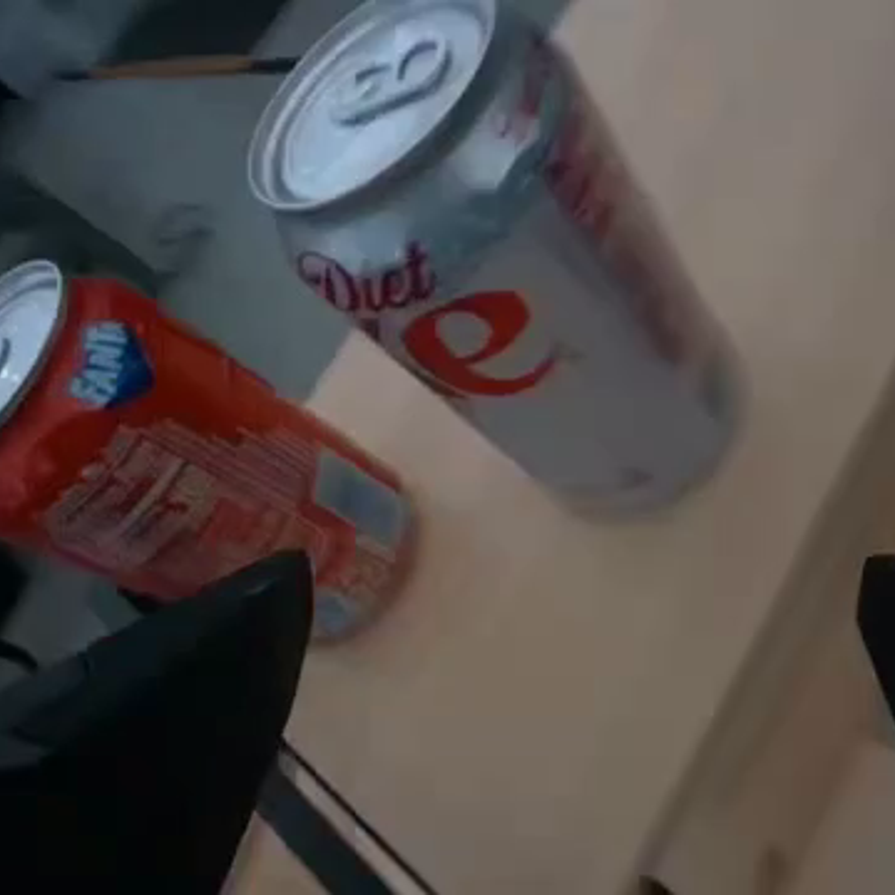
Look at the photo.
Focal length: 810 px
Say whether the silver Diet Coke can seen at (515, 247) appears up or down from the red can seen at (120, 471) in the image.
Up

The silver Diet Coke can seen at (515, 247) is the destination. Which way should the red can seen at (120, 471) be pushed: left or right?
Right

